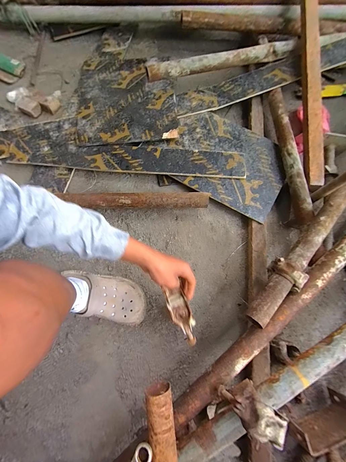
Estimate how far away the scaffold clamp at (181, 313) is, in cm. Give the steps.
Opposite edges: (172, 289), (193, 346)
Actual size ≈ 14.3 cm
Apparent size = √((193 - 172)² + (346 - 289)²) = 61 px
Focal length ≈ 210 px
Distance = focal length × actual size / apparent size = 210 × 14.3 / 61 = 49.2 cm
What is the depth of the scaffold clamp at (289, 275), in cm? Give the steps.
Opposite edges: (271, 263), (304, 285)
Actual size ≈ 9.7 cm
Apparent size = √((304 - 271)² + (285 - 263)²) = 40 px
Distance = focal length × actual size / apparent size = 210 × 9.7 / 40 = 50.9 cm
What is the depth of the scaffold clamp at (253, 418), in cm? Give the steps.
Opposite edges: (222, 385), (279, 449)
Actual size ≈ 16.4 cm
Apparent size = √((279 - 222)² + (449 - 385)²) = 86 px
Distance = focal length × actual size / apparent size = 210 × 16.4 / 86 = 40.0 cm
